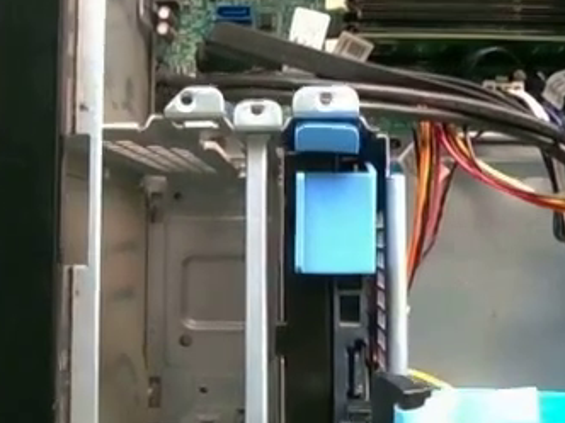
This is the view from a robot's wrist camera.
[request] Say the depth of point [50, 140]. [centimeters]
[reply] about 15.9 cm
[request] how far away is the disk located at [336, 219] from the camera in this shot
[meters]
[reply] about 0.173 m
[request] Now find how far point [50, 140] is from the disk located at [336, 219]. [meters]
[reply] about 0.071 m
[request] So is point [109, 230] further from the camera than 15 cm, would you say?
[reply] yes
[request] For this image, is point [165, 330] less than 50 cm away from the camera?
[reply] yes
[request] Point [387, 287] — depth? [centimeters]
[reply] about 18.0 cm
